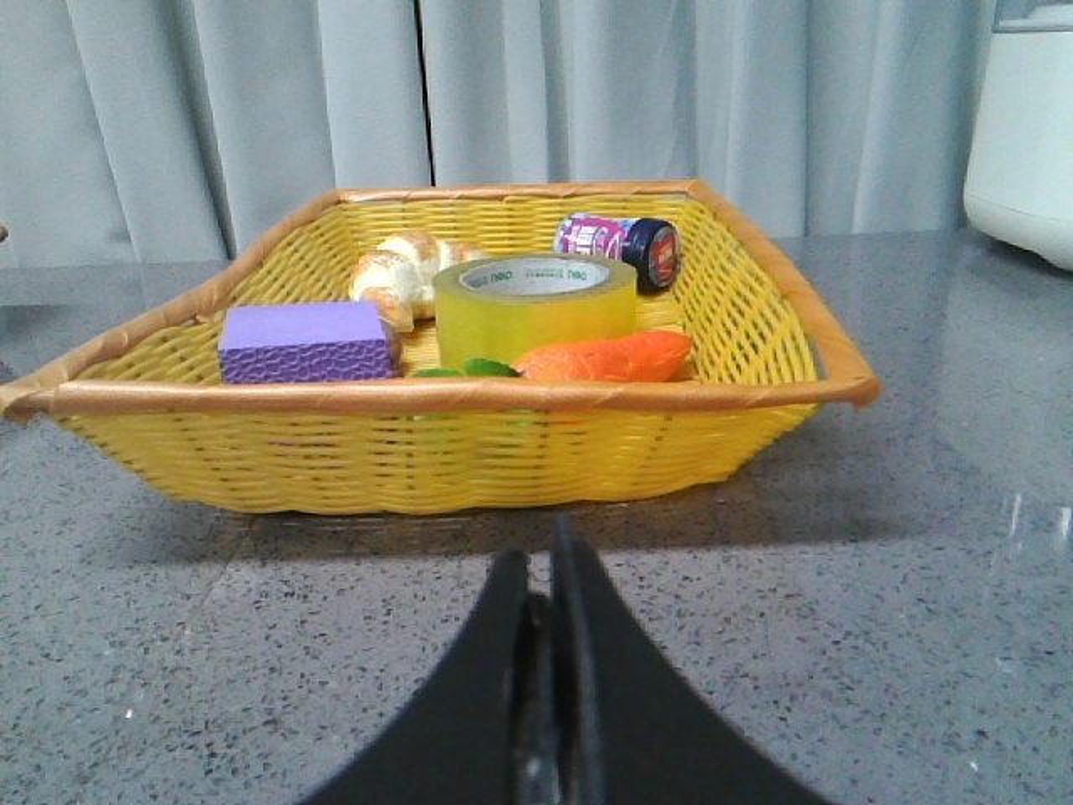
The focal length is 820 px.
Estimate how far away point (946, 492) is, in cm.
32.8
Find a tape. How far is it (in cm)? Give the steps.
Pixel: (500, 306)
Endpoints: (436, 317), (634, 293)
Span in the image = sqrt((634 - 436)^2 + (317 - 293)^2) = 199 px
Real span ≈ 10.2 cm
Depth = focal length * real span / span in the image = 820 * 10.2 / 199 = 42.0 cm
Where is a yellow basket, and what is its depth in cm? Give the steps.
Pixel: (419, 445)
Endpoints: (53, 361), (849, 337)
Span in the image = sqrt((849 - 53)^2 + (361 - 337)^2) = 796 px
Real span ≈ 28.9 cm
Depth = focal length * real span / span in the image = 820 * 28.9 / 796 = 29.8 cm
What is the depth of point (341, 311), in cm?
34.7
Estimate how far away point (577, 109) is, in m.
0.712
